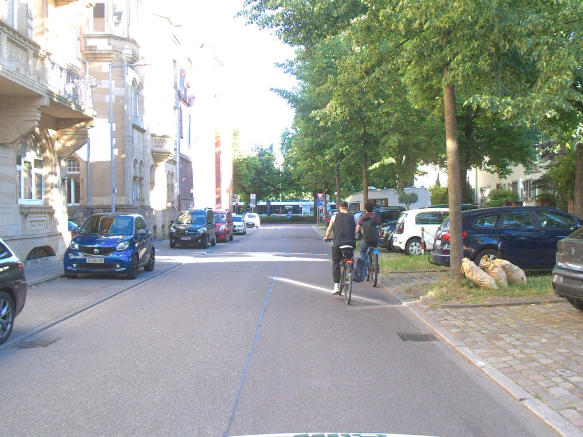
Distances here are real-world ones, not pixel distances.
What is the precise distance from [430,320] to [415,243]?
10.4 meters

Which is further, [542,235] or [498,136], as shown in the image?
[498,136]

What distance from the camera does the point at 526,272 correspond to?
43.2ft

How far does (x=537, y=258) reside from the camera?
12.5m

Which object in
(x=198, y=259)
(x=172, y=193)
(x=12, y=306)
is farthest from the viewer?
(x=172, y=193)

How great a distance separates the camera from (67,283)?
13.6m

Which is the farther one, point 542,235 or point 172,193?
point 172,193

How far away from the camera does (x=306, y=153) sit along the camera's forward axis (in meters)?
40.0

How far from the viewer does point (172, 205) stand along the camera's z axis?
123 feet

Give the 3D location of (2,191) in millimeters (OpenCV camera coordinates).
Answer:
(-7182, -636, 14867)

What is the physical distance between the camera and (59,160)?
60.7ft

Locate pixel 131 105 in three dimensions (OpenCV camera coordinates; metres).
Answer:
(-7.27, -4.88, 26.91)

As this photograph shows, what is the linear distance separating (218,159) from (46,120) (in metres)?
44.4

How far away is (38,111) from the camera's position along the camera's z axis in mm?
14786

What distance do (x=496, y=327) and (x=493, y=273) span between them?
3.06 metres

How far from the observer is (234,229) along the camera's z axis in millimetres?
36753

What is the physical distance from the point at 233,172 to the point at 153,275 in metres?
59.1

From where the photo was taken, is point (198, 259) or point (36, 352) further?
point (198, 259)

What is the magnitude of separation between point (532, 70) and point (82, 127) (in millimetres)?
13729

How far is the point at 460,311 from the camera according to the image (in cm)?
897

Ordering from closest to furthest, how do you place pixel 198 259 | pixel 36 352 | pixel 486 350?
1. pixel 486 350
2. pixel 36 352
3. pixel 198 259

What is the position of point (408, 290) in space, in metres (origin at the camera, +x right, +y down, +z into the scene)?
(2.29, 1.34, 11.46)

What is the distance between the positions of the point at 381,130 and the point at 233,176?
5448 cm
